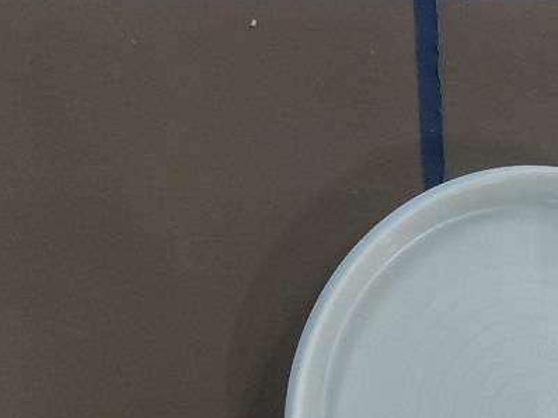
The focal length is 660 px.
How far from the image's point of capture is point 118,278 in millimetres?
248

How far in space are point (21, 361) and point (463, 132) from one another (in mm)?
188

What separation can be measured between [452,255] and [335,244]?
0.044 meters

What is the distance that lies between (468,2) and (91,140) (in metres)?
0.157

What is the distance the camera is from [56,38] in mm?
245

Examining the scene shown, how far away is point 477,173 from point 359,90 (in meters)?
0.055

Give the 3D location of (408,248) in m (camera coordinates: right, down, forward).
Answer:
(0.048, 0.015, 0.242)

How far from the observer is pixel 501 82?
26.1 cm

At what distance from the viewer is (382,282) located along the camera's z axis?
242mm

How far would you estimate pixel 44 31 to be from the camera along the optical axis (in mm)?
244

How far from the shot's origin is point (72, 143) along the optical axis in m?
0.245

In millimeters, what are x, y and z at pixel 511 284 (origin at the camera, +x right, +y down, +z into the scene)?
(88, 28, 249)

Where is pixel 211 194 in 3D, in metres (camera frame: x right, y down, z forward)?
(-0.026, -0.006, 0.251)

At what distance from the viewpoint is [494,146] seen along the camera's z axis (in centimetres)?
26.1

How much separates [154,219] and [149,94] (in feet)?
0.154

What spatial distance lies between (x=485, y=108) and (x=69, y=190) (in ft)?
0.538

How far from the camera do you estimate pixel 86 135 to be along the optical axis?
246 millimetres

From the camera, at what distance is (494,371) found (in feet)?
0.818
